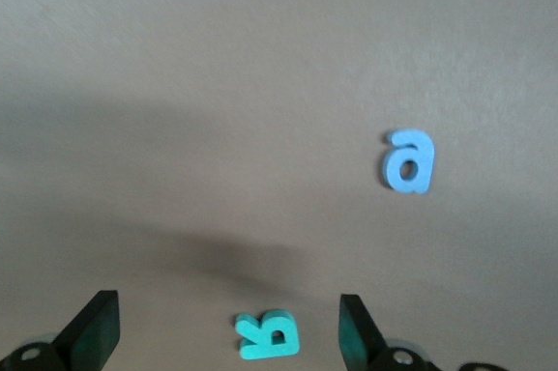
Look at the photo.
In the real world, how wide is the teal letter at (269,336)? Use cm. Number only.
3.1
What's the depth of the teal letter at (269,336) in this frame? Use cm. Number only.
21.0
